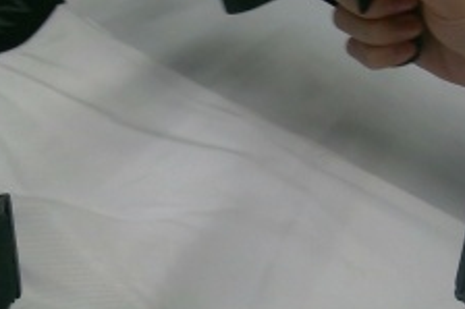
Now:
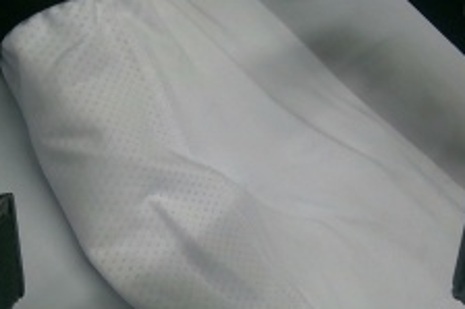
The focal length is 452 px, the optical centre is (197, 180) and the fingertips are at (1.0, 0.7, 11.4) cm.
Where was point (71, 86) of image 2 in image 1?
out of view
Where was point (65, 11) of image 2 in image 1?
out of view
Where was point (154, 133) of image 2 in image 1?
out of view
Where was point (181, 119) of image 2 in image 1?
[12, 162]
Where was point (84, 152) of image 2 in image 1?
out of view
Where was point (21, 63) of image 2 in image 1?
out of view
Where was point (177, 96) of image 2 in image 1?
[8, 144]
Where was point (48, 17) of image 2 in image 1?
out of view
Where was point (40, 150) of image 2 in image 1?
out of view
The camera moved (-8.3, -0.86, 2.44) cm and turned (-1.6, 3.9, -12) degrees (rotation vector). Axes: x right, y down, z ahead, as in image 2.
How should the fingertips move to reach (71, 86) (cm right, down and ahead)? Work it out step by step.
Match in image 1: out of view, so can't triangulate
Depth by eye ≈ 12.9 cm
Right of the camera = (x - centre x) · depth / focal length = (71 - 197) · 12.9 / 452 = -3.6 cm
Down from the camera = (y - centre y) · depth / focal length = (86 - 180) · 12.9 / 452 = -2.7 cm
From the fingertips = (right, down, depth) - fingertips = (-3.6, -2.7, 12.9) - (1.0, 0.7, 11.4) = (-4.6, -3.4, 1.5) cm
Between the fingers? no
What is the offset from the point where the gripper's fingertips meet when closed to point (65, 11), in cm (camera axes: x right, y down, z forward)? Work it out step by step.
Match in image 1: out of view, so can't triangulate
Depth by eye ≈ 13.2 cm
Right of the camera = (x - centre x) · depth / focal length = (65 - 197) · 13.2 / 452 = -3.9 cm
Down from the camera = (y - centre y) · depth / focal length = (11 - 180) · 13.2 / 452 = -4.9 cm
From the fingertips = (right, down, depth) - fingertips = (-3.9, -4.9, 13.2) - (1.0, 0.7, 11.4) = (-4.9, -5.6, 1.8) cm
Between the fingers? no
